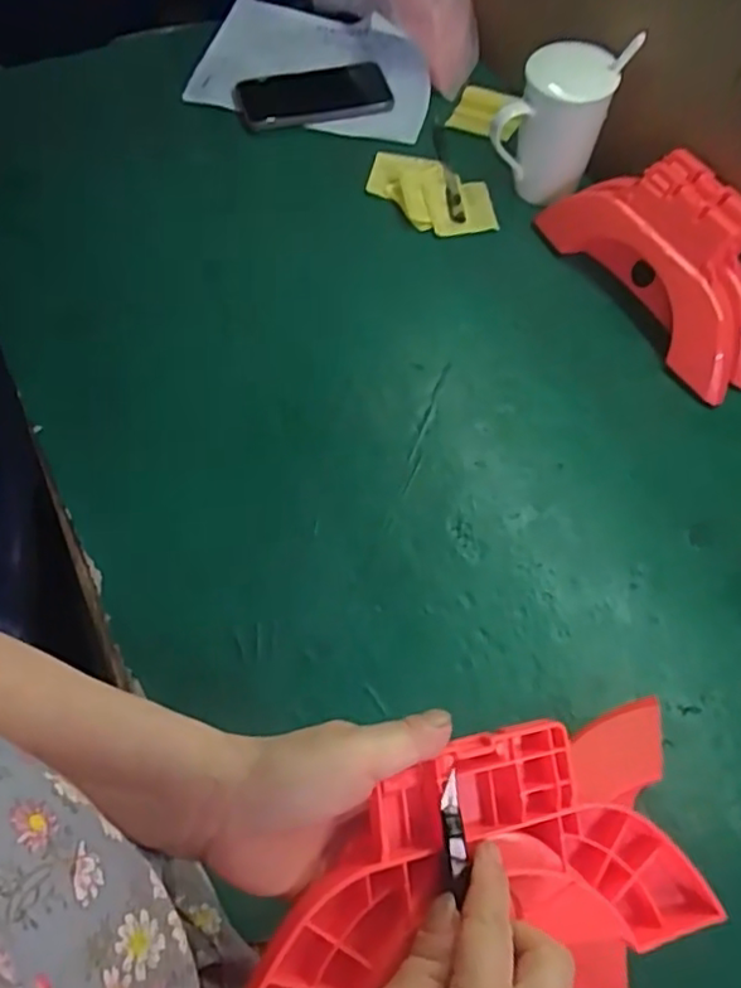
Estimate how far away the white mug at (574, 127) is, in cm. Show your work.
Opposite edges: (645, 31), (523, 199)
True span across the view ≈ 18.7 cm
Apparent span = √((645 − 523)² + (199 − 31)²) = 208 px
Focal length ≈ 730 px
Depth = focal length × true span ÷ apparent span = 730 × 18.7 ÷ 208 = 65.6 cm
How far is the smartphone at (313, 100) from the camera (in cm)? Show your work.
Opposite edges: (236, 108), (389, 86)
True span across the view ≈ 16.4 cm
Apparent span = √((389 − 236)² + (108 − 86)²) = 155 px
Depth = focal length × true span ÷ apparent span = 730 × 16.4 ÷ 155 = 77.2 cm
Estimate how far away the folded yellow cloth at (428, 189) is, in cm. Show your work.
Opposite edges: (370, 171), (499, 229)
True span across the view ≈ 13.7 cm
Apparent span = √((499 − 370)² + (229 − 171)²) = 141 px
Depth = focal length × true span ÷ apparent span = 730 × 13.7 ÷ 141 = 70.9 cm
